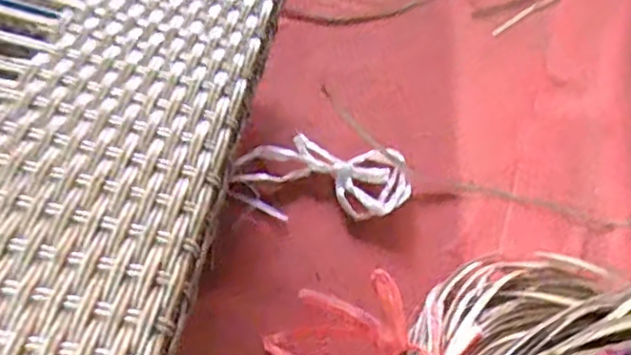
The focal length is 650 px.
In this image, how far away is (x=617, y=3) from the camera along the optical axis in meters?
1.21

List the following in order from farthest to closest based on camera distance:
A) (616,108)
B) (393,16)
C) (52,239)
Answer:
(393,16) → (616,108) → (52,239)

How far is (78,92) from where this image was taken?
44.3 cm

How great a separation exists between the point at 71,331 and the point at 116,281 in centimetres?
3.6

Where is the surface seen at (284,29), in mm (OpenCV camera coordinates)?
(-54, -259, 1135)

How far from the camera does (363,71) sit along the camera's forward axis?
1.06 metres

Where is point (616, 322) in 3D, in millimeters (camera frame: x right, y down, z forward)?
(310, 149, 668)

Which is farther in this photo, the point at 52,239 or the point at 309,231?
the point at 309,231

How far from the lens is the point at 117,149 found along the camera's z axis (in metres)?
0.42

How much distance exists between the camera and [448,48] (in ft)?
3.58

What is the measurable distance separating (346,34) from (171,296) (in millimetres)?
854

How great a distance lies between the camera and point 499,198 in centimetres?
91.3

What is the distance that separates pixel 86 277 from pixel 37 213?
51 mm

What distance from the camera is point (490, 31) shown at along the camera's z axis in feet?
3.71

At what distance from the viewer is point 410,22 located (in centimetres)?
115.3

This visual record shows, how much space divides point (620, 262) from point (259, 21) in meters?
0.61

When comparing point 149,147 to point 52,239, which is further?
point 149,147

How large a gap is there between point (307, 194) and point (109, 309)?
0.54 m

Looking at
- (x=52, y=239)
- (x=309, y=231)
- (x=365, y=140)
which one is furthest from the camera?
(x=365, y=140)

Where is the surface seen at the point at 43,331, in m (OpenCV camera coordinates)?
(-0.137, 0.078, 0.327)

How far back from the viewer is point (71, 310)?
0.34 meters

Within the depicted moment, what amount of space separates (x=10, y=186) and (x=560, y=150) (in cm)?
82.3

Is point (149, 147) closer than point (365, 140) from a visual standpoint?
Yes
